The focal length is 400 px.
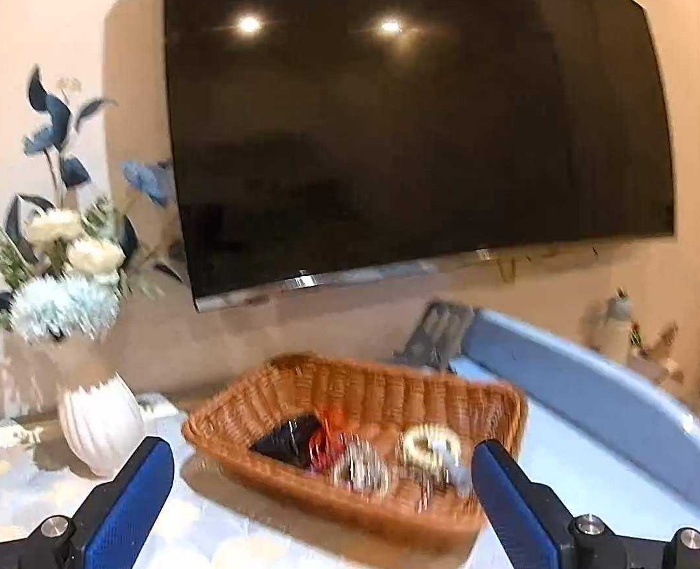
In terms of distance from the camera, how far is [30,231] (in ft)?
0.94

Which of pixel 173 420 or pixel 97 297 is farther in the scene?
pixel 173 420

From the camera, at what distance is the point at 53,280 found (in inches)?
11.78

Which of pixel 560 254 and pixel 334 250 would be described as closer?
pixel 334 250

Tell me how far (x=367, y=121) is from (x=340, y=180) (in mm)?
73

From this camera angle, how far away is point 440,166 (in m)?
0.45

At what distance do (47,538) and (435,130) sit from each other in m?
0.47

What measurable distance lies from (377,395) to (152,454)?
346mm

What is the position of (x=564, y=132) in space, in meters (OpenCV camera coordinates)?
(0.320, -0.235, 0.511)

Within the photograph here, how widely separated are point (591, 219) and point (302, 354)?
49.7cm

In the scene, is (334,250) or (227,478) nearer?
(227,478)

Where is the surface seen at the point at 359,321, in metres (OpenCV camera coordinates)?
(0.013, 0.052, 0.569)

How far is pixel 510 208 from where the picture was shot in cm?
49.3

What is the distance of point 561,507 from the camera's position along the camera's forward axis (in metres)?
0.07

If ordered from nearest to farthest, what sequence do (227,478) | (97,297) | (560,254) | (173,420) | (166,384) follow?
1. (97,297)
2. (227,478)
3. (173,420)
4. (166,384)
5. (560,254)

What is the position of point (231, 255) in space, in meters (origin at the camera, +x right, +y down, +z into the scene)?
(-0.116, -0.030, 0.382)

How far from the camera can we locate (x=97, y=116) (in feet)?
1.22

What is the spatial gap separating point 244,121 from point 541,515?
0.39m

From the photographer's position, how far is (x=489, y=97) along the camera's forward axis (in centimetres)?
45.4

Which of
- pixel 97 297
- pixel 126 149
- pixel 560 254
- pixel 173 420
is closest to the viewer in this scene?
pixel 97 297

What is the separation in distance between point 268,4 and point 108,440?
48.0 centimetres

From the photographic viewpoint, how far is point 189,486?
33.7 cm

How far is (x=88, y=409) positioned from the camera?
1.054 feet
